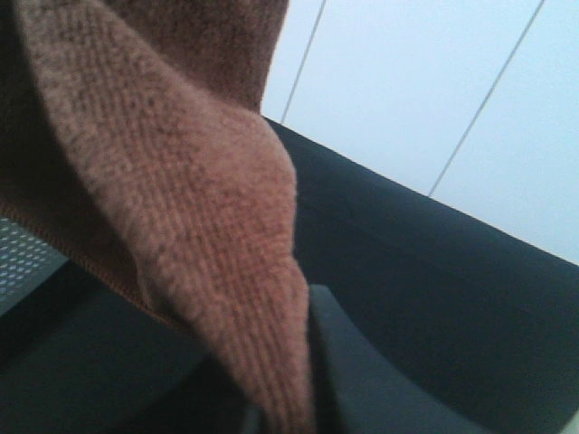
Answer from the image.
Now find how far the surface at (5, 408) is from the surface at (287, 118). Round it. about 103 cm
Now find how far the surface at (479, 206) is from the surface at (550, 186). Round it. about 17 cm
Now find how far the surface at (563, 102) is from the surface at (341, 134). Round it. about 52 cm
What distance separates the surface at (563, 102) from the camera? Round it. about 102 cm
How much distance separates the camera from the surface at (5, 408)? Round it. about 36 cm
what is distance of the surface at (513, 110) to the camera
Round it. about 106 cm
